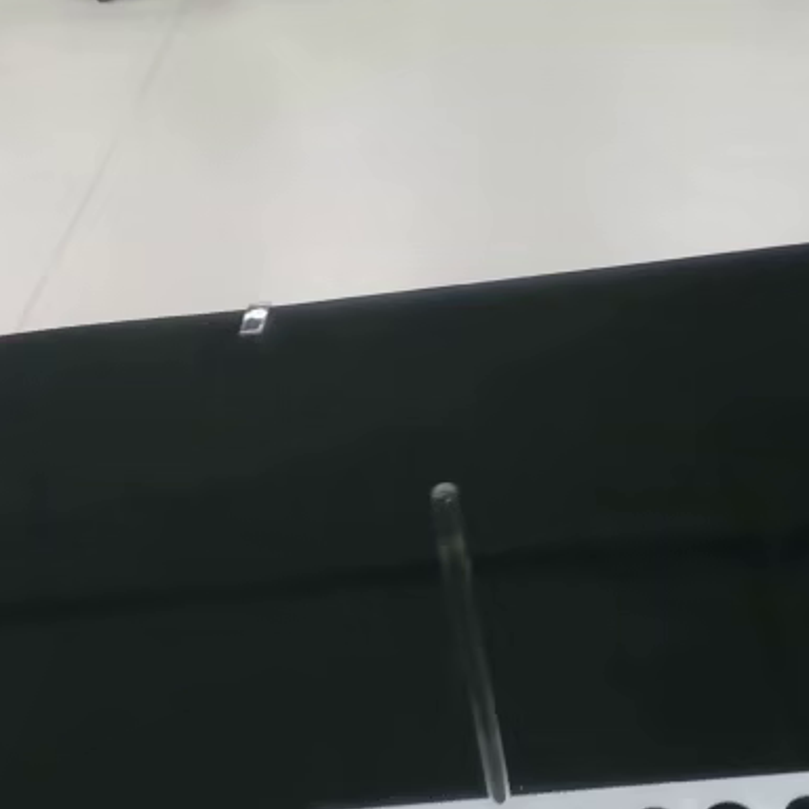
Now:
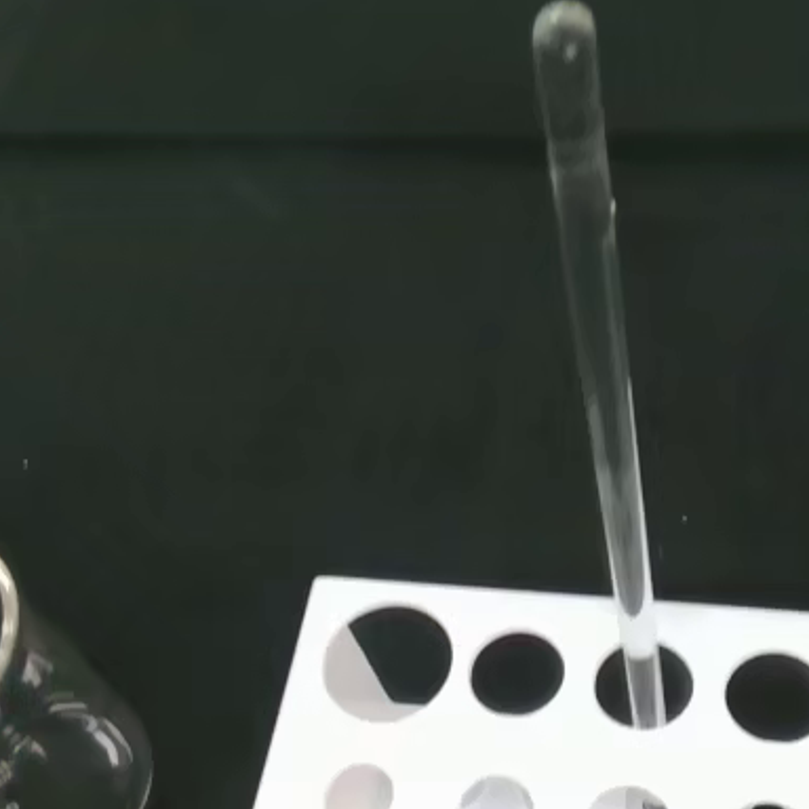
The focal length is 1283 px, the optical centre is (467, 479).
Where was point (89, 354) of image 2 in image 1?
[97, 739]
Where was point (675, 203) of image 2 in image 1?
[489, 599]
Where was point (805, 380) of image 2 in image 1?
[585, 696]
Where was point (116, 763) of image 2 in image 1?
out of view
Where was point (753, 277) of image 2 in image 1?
[544, 638]
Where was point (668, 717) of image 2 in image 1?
out of view
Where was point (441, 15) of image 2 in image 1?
[318, 498]
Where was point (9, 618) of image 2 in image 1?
out of view
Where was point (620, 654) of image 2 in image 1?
out of view
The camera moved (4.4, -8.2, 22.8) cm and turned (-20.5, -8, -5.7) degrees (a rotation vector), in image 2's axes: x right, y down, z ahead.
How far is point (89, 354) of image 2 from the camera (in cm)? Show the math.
Match in image 1: (97, 739)
Lens distortion: small
Corrected for the turn = (97, 739) rotated by (20.5, 8, 5.7) degrees = (287, 246)
Disparity in x = 287 - 89 = 198 px
Pixels from centre = 287 - 467 = -180 px
Depth = (focal length × move right - pixels from centre × move ahead) / disparity = (1283 × 4.4 - (-180) × 22.8) / 198 = (5645.2 - (-4104)) / 198 = 9749.2 / 198 = 49.2 cm
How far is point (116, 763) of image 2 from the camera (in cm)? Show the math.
Match in image 1: out of view, so can't triangulate
Estimated depth ≈ 36.9 cm
